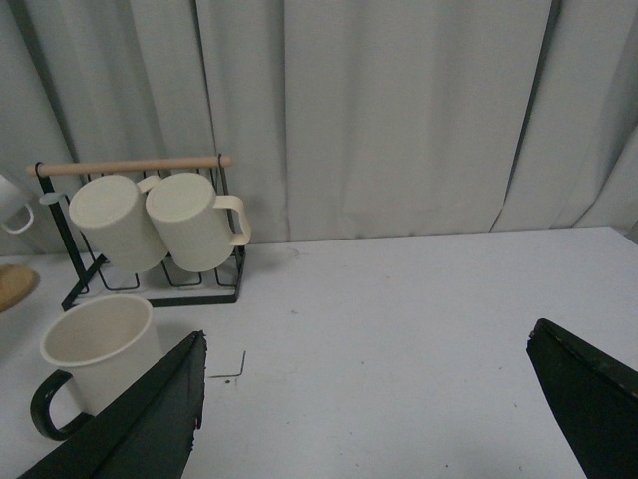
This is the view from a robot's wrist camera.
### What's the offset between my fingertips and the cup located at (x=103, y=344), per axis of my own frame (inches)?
left: 9.2, down: 8.9, forward: 8.9

